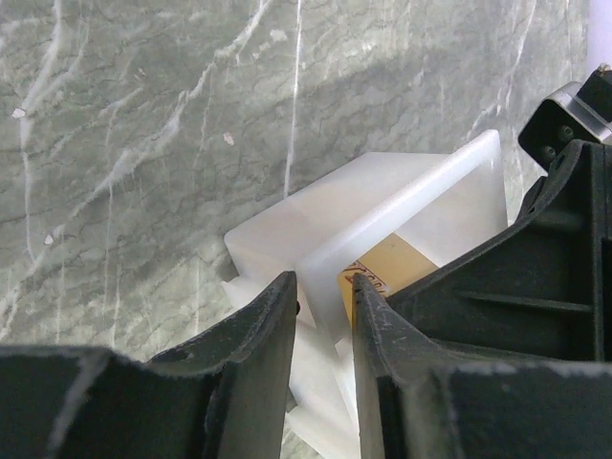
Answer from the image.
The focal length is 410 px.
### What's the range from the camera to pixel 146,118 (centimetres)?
16.6cm

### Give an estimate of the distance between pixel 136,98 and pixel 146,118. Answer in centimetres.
0.8cm

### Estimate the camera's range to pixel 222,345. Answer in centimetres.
8.3cm

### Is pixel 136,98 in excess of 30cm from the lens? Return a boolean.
False

